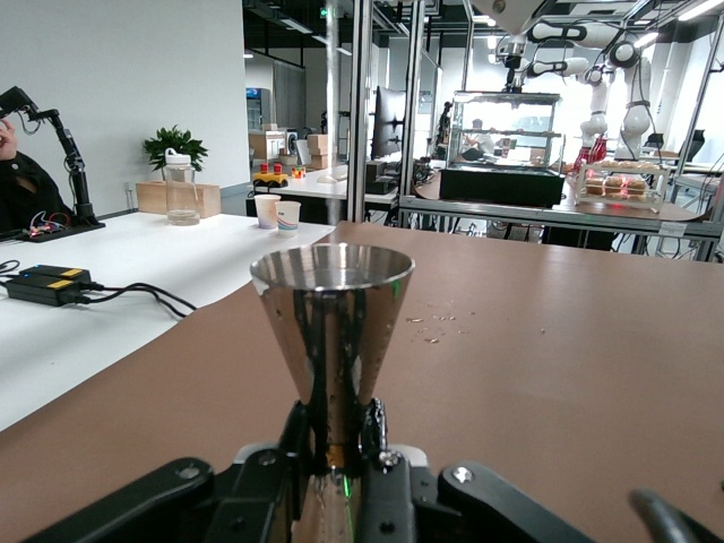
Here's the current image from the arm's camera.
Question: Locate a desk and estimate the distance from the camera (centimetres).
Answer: column 136, row 306, 72 centimeters

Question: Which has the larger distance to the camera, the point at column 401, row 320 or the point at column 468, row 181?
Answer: The point at column 468, row 181, it's more distant.

